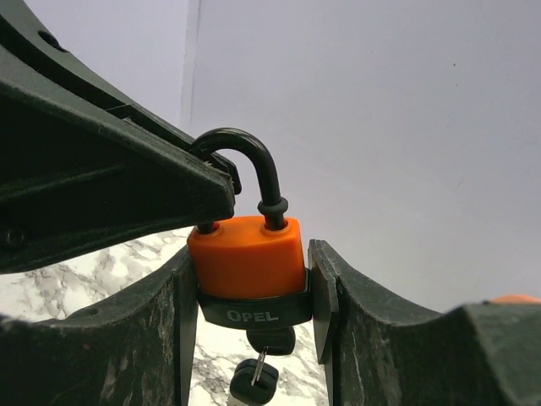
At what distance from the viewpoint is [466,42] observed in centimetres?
50.3

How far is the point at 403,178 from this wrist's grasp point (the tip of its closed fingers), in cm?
52.0

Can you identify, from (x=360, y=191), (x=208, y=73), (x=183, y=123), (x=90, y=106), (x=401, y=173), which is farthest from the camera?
(x=183, y=123)

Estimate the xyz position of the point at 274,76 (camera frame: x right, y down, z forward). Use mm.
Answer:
(5, -263, 683)

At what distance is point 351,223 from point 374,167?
0.415 ft

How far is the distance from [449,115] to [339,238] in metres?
0.31

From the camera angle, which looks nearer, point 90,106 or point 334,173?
point 90,106

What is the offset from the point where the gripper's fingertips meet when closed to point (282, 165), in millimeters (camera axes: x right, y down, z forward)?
(30, -104, 579)

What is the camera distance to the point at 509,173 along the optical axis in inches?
20.44

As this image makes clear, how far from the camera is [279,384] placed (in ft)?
1.65

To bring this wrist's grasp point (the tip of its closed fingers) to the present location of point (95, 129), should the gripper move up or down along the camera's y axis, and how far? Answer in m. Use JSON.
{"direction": "up", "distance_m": 0.040}

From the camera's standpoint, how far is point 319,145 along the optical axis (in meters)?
0.67

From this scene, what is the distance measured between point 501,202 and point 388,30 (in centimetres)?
33.9

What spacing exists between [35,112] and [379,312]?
0.336ft

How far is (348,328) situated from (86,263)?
2.128 feet

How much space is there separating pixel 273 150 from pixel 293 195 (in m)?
0.11

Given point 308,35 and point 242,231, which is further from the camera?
point 308,35

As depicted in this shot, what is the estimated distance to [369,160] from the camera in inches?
24.66

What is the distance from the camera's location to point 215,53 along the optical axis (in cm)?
74.5

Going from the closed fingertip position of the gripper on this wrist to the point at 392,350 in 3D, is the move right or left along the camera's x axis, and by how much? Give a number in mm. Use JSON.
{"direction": "right", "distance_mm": 25}

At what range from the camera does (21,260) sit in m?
0.11

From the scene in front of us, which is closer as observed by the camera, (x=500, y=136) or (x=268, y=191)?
(x=268, y=191)

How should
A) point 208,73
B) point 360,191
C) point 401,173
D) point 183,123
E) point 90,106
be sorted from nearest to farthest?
point 90,106 → point 401,173 → point 360,191 → point 208,73 → point 183,123

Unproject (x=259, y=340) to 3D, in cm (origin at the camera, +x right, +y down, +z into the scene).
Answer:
(-0.5, 5.7, 13.9)

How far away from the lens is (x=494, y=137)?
1.692 ft

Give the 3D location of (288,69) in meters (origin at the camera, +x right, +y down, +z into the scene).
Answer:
(0.033, -0.269, 0.664)

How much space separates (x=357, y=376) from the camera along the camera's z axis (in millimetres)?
71
